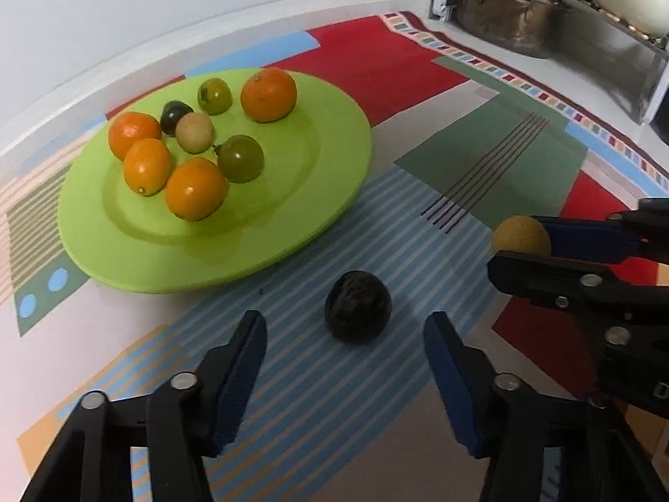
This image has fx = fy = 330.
Prompt: The dark round fruit @ 359,299: how wide?
A) 3 mm
B) 26 mm
C) 13 mm
D) 6 mm
Response: B) 26 mm

Prompt: From this vantage point, how far off is the green plate?
A) 547 mm
B) 155 mm
C) 291 mm
D) 82 mm
Response: B) 155 mm

Prompt: The steel pot @ 512,15 and the dark round fruit @ 359,299: which of them is farther from the lens?
A) the steel pot
B) the dark round fruit
Response: A) the steel pot

